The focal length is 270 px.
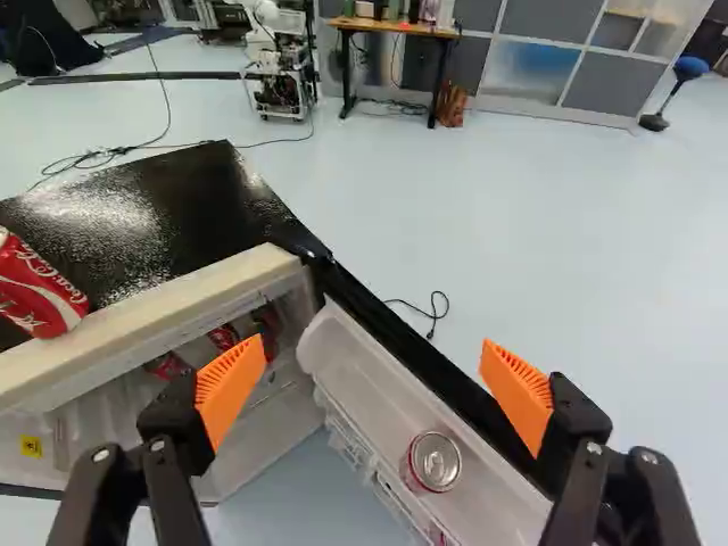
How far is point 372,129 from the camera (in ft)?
8.589

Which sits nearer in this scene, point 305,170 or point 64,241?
point 64,241

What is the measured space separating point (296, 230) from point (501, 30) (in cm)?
347.8

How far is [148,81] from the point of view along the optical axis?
123.34 inches

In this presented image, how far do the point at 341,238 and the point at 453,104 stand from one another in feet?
6.663

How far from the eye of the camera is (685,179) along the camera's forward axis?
7.701ft

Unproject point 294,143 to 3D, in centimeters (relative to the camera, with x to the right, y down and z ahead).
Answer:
(-69.4, -121.1, 232.2)

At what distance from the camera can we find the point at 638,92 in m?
2.715

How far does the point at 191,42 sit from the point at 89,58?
154.8cm

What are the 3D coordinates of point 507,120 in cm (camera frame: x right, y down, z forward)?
(144.9, -181.2, 296.1)

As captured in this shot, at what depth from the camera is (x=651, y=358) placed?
3.979 feet

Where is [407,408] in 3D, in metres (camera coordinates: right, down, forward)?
(0.046, 0.173, 0.383)

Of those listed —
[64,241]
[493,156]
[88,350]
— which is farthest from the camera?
[493,156]

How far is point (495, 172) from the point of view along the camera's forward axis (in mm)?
2202

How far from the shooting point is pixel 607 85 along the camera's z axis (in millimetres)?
2726

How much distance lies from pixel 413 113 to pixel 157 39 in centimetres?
506.0

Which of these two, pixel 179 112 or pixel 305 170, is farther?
pixel 179 112

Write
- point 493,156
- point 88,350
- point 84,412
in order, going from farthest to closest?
point 493,156 → point 84,412 → point 88,350

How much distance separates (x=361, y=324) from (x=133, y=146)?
285.9cm

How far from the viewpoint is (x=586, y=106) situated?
2.892 m

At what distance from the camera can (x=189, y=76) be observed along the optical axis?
330.1 centimetres

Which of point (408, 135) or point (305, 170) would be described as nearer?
point (305, 170)

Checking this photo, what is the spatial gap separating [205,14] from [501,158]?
5.370 meters
